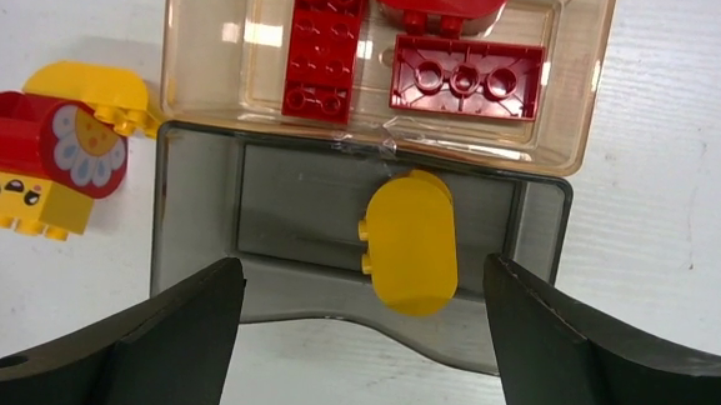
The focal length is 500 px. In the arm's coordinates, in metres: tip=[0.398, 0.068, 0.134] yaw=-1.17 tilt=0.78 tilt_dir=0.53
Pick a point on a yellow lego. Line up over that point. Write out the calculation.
Yellow lego: pixel (36, 205)
Spot straight below the gripper: (389, 229)
Gap right in the image ≈ -0.151 m
Gap up in the image ≈ 0.014 m
Image right, in the arm's axes = (cos(yaw), sin(yaw)) = (cos(-1.17), sin(-1.17)) = (0.390, -0.921)
Image up, in the arm's axes = (-sin(yaw), cos(yaw)) = (0.921, 0.390)
Move = gap right × image right + gap up × image up = -0.151 × (0.390, -0.921) + 0.014 × (0.921, 0.390) = (-0.046, 0.145) m
Target = tip + move = (0.398, 0.068) + (-0.046, 0.145) = (0.352, 0.213) m
Distance to move = √((-0.046)² + 0.145²) = 0.152 m
Lined up before moving (within 0.02 m)? 0.152 ≥ 0.02, so no
